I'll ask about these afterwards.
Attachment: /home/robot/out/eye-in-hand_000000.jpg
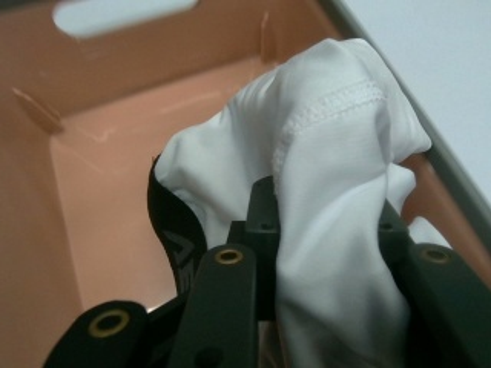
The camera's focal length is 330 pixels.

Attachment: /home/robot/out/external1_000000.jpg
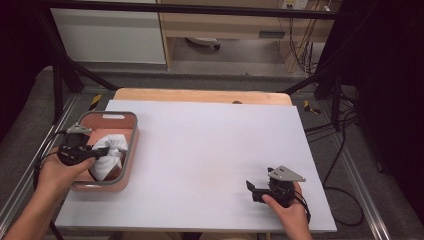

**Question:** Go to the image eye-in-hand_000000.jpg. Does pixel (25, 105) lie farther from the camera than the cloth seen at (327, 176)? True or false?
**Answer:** true

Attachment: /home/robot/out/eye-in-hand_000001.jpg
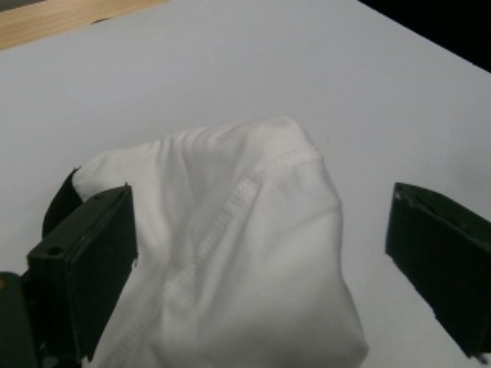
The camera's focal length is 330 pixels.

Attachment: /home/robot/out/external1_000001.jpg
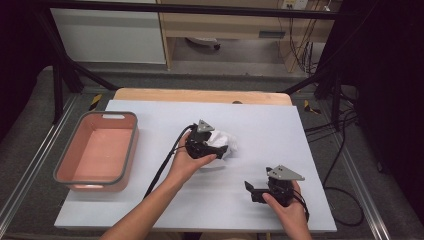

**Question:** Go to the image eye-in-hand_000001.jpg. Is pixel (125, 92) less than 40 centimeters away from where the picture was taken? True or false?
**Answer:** true

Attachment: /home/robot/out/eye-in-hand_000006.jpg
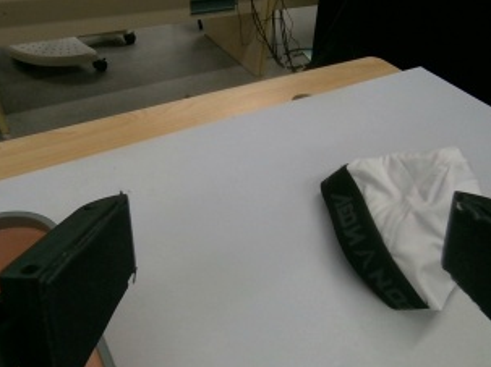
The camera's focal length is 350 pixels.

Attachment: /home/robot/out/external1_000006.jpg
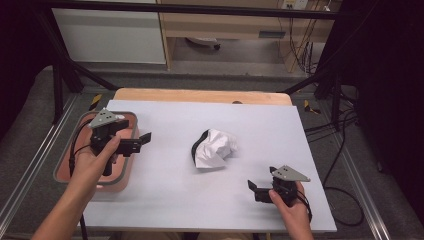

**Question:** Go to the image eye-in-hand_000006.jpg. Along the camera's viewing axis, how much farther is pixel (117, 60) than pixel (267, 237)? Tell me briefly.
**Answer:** By about 146.2 centimeters.

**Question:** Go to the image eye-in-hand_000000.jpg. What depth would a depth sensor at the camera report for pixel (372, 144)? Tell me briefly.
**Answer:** Around 8.0 centimeters.

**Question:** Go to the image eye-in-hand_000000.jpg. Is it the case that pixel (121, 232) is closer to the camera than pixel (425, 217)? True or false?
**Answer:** false

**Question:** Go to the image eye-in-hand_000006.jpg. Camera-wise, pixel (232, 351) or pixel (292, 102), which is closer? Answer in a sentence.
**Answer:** It looks like pixel (232, 351) is nearer.

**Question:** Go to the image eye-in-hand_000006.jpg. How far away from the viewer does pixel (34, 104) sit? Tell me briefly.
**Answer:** Roughly 148.0 centimeters from the viewpoint.

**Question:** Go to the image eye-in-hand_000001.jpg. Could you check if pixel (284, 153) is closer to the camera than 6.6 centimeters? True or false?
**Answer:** false

